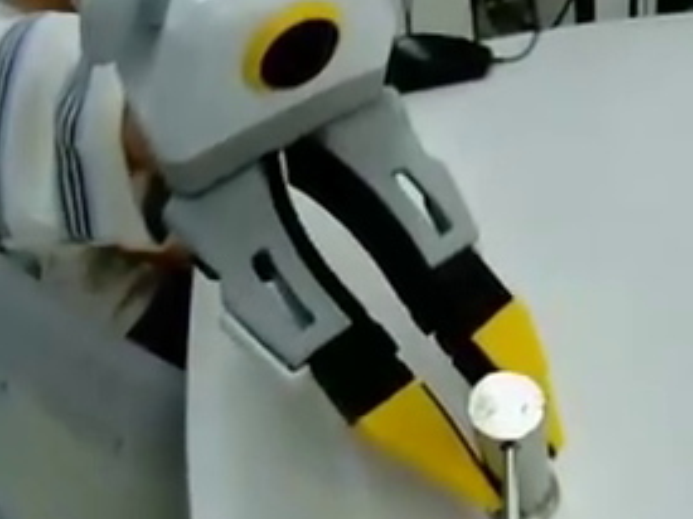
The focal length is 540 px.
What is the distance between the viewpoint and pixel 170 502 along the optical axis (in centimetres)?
21.0

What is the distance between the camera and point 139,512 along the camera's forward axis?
19.8cm

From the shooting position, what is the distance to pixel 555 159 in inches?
11.56

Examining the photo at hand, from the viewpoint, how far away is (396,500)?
17.6 centimetres

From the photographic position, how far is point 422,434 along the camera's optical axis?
13.8cm

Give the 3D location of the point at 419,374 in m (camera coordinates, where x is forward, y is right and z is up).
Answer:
(0.214, 0.029, -0.047)

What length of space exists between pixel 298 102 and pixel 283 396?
132 mm

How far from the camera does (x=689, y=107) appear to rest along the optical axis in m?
0.304

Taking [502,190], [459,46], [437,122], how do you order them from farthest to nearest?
1. [459,46]
2. [437,122]
3. [502,190]

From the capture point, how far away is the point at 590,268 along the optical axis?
0.227 metres

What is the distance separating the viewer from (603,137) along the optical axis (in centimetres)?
30.0

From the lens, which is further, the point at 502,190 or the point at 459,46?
the point at 459,46

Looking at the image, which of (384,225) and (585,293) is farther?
(585,293)

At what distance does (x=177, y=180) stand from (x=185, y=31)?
0.046 m

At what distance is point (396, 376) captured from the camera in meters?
0.143

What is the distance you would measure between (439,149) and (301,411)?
191 millimetres

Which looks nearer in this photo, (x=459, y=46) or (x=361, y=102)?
(x=361, y=102)

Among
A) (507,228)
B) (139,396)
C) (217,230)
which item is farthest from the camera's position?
(507,228)

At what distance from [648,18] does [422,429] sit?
496 millimetres

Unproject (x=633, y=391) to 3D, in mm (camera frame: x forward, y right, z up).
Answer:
(176, 106, -50)

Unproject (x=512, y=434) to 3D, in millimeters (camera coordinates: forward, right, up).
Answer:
(113, 37, -40)

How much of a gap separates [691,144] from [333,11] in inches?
10.33

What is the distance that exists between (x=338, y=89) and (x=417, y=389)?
86mm
